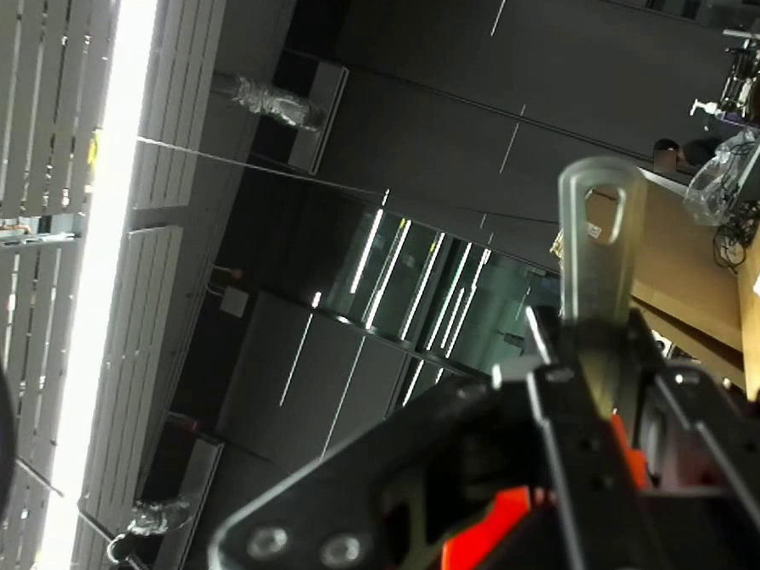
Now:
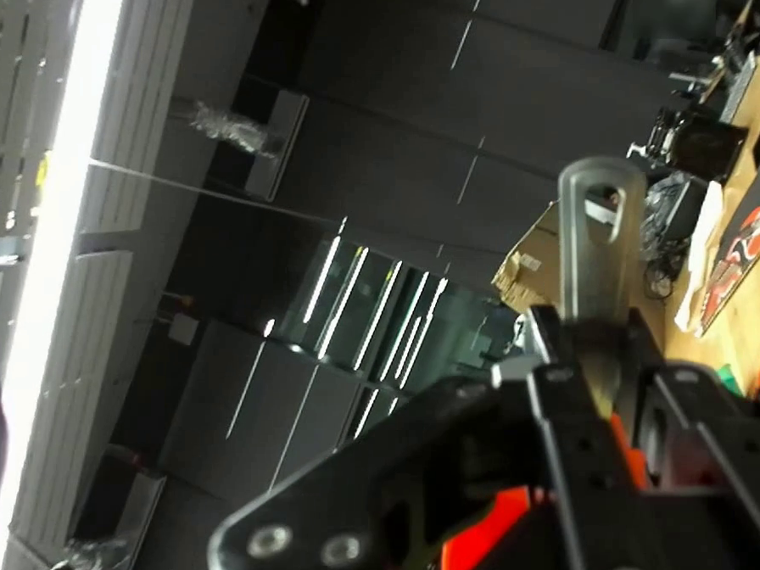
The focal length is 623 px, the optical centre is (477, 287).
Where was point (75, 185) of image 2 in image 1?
[125, 162]
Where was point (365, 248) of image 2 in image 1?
[408, 220]
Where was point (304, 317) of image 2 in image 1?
[351, 289]
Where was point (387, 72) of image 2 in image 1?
[427, 38]
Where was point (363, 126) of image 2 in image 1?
[404, 95]
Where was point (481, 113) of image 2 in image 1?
[524, 77]
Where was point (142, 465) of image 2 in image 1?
[201, 431]
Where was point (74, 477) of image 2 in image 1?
[136, 446]
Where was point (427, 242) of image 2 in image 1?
[470, 212]
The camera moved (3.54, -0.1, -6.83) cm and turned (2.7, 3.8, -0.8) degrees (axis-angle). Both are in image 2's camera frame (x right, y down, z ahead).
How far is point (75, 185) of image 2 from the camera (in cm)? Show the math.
In image 1: (125, 162)
Lens distortion: small
With the camera's turn undone = (125, 162) rotated by (-2.7, -3.8, 0.8) degrees = (73, 182)
Parallax in y = 182 − 185 = -3 px, too small to triangulate
Depth ≈ 386.5 cm
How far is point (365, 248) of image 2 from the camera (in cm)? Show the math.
In image 1: (408, 220)
Lens distortion: small
With the camera's turn undone = (408, 220) rotated by (-2.7, -3.8, 0.8) degrees = (367, 248)
Parallax in x = 367 − 365 = 2 px, too small to triangulate
Depth ≈ 523.9 cm
